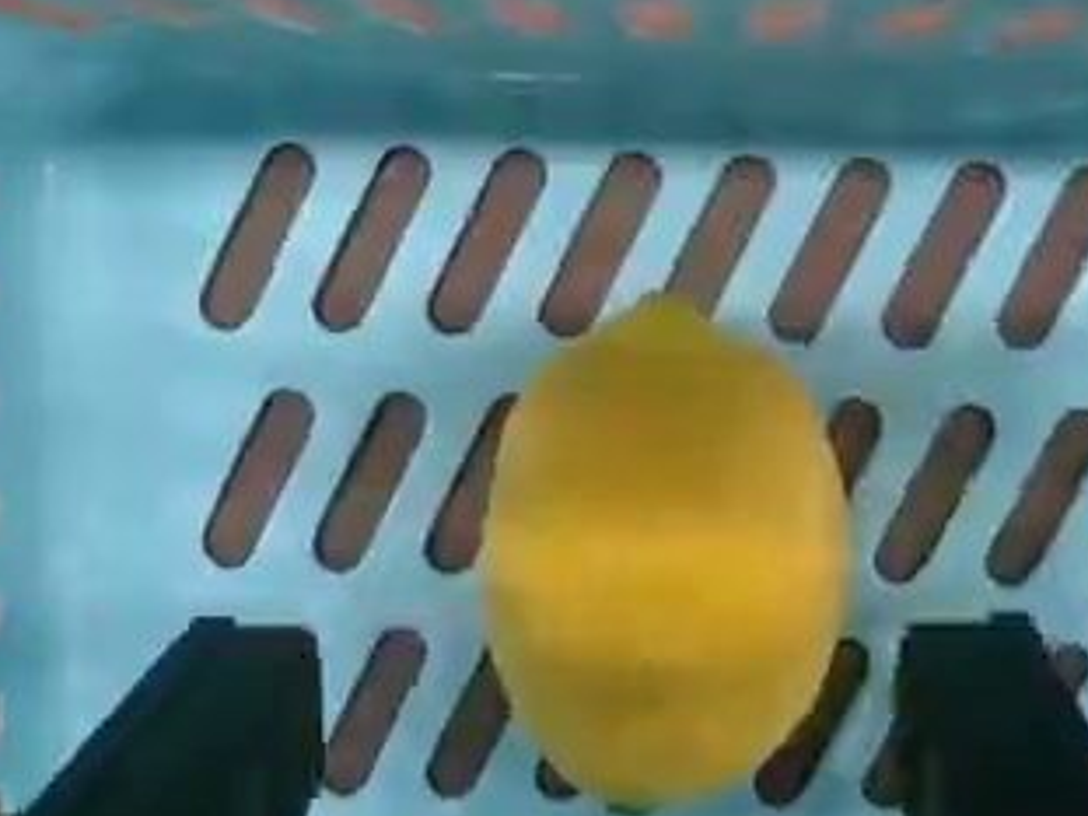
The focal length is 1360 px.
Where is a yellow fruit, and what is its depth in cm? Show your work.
Location: (662, 544)
Edges: (625, 314), (706, 801)
Size in the image = sqrt((706 - 625)**2 + (801 - 314)**2) = 494 px
Real size ~ 8.0 cm
Depth = focal length * real size / size in the image = 1360 * 8.0 / 494 = 22.0 cm
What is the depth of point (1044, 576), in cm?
26.4
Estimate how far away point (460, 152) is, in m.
0.257
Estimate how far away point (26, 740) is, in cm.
25.4
